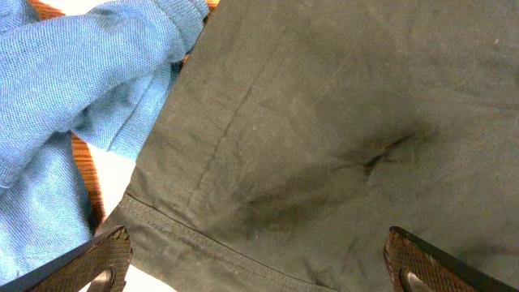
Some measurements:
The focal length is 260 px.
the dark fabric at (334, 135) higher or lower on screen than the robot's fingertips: Higher.
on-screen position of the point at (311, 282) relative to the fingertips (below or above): Below.
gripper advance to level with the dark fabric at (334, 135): 11.5cm.
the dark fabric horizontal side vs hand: Right.
